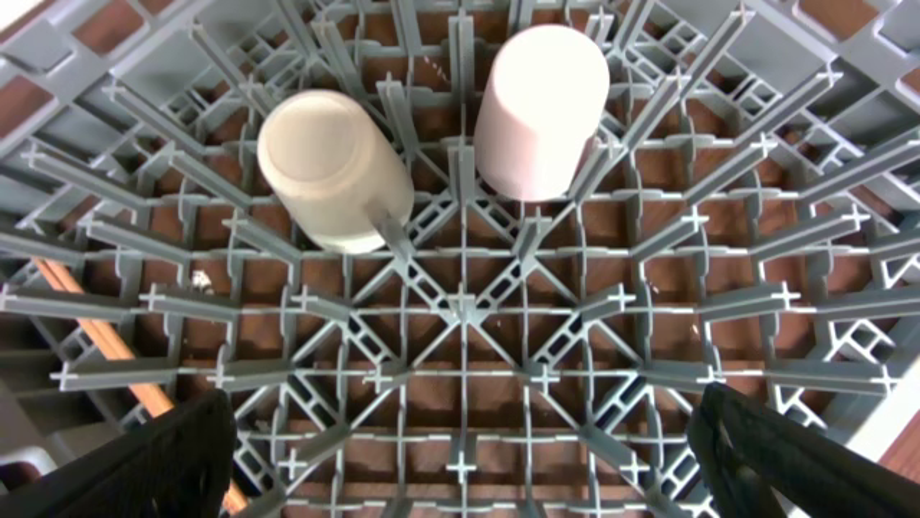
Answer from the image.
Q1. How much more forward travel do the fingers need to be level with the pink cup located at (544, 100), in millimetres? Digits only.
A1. 159

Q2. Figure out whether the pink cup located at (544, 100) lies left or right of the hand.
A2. right

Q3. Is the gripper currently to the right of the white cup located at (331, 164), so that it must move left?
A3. yes

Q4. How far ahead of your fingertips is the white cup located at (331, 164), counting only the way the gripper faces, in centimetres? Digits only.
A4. 14.4

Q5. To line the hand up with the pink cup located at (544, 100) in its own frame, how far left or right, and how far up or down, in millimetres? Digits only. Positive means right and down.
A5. (41, -47)

